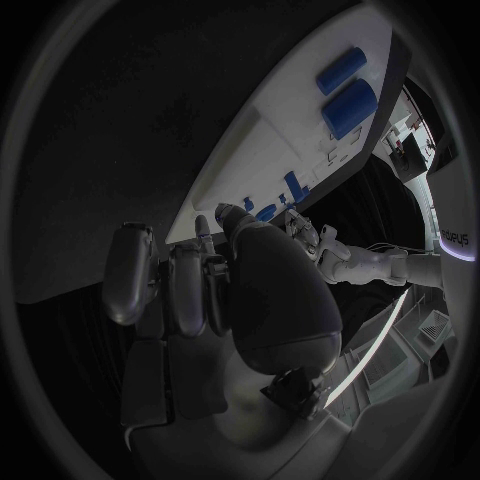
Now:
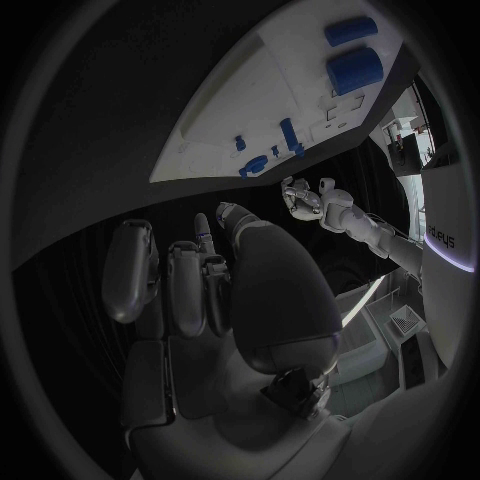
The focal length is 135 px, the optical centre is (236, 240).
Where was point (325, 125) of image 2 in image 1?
[327, 164]
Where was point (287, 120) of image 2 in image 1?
[290, 173]
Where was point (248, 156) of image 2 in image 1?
[257, 210]
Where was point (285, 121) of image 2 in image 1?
[289, 174]
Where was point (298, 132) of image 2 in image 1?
[302, 178]
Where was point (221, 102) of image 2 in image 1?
[227, 176]
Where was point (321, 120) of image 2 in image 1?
[323, 160]
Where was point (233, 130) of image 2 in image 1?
[241, 195]
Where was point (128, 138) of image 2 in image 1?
[144, 210]
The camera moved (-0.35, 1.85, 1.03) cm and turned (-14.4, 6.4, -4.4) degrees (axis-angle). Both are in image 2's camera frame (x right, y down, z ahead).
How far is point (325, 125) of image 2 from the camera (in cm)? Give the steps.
In image 1: (327, 164)
Lens distortion: too large to triangulate
Depth by eye ≈ 20.6 cm
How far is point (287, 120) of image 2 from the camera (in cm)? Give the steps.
In image 1: (290, 173)
Lens distortion: too large to triangulate
Depth by eye ≈ 15.3 cm
